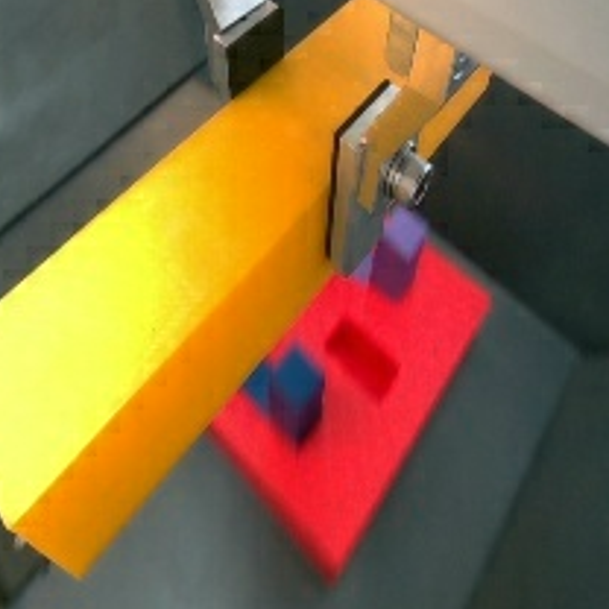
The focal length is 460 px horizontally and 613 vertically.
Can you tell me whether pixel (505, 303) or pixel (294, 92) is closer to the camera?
pixel (294, 92)
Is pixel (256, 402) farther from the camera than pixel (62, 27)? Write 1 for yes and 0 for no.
0
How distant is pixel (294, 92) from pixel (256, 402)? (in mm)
261
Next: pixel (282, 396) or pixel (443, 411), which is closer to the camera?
pixel (282, 396)
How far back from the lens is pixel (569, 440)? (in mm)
411
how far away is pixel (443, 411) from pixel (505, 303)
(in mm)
123
